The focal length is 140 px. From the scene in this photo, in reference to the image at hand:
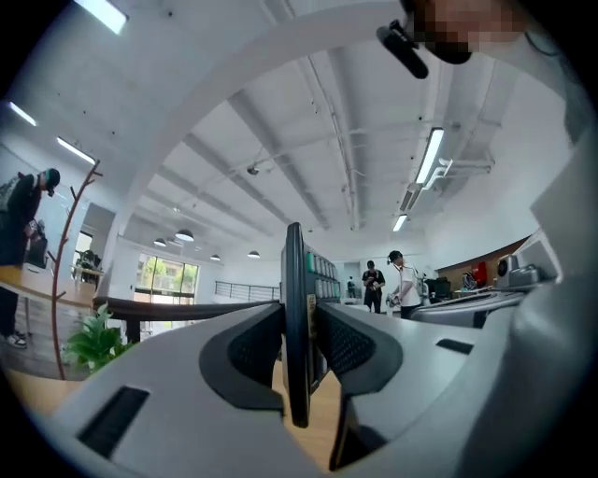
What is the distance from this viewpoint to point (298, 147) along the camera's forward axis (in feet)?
6.538

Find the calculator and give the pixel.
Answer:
(295, 317)

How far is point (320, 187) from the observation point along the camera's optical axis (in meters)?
3.763

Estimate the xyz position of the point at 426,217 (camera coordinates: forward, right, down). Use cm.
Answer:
(394.6, 458.0, -69.6)

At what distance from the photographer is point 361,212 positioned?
4591 mm

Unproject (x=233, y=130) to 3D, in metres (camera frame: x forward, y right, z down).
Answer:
(2.235, -1.244, -2.083)

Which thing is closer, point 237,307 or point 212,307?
point 212,307

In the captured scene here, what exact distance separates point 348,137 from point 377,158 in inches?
36.84

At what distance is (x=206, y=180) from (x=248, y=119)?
2430 mm

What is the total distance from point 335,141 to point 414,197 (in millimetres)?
2056

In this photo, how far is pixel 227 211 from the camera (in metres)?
4.920

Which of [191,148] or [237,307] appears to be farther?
[191,148]

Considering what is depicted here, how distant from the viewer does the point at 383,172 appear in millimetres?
2779

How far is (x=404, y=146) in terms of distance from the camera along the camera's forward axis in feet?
6.648

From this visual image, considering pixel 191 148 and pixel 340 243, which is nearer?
pixel 191 148

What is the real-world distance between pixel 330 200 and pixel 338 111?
281.7 centimetres

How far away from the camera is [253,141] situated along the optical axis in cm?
250.9

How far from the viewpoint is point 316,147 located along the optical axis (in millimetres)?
2506
